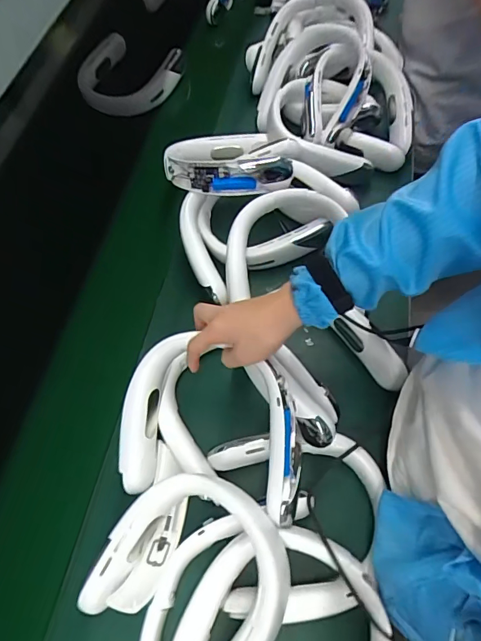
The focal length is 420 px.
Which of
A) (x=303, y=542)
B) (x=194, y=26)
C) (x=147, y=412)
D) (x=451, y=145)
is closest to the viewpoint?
(x=451, y=145)

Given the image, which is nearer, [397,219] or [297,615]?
[397,219]

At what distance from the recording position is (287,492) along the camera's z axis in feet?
1.437

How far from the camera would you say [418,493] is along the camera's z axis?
1.323 ft

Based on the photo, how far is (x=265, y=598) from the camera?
0.389 metres

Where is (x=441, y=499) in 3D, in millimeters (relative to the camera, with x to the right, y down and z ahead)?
(160, 142, 332)

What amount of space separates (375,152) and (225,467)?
60.3cm

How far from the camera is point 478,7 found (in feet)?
2.304

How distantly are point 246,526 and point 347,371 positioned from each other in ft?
0.877

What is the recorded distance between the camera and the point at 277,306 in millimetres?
409

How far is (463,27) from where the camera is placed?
0.711 m

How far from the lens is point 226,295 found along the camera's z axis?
0.615 meters

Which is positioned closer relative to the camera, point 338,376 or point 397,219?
point 397,219

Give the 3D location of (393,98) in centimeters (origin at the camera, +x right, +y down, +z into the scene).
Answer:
(31.1, -45.0, 84.6)

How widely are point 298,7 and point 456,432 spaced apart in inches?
34.15

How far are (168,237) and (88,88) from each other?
0.396 meters

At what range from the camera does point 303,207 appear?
2.112 feet

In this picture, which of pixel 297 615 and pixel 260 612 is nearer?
pixel 260 612

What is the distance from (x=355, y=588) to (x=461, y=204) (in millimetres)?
367

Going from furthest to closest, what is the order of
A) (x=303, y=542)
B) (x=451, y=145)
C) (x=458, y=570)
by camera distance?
(x=303, y=542) > (x=451, y=145) > (x=458, y=570)

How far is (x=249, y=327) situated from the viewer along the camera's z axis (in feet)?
1.358

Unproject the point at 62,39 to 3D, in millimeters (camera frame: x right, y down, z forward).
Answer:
(-583, -920, 1367)

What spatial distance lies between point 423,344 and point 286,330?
0.421 feet
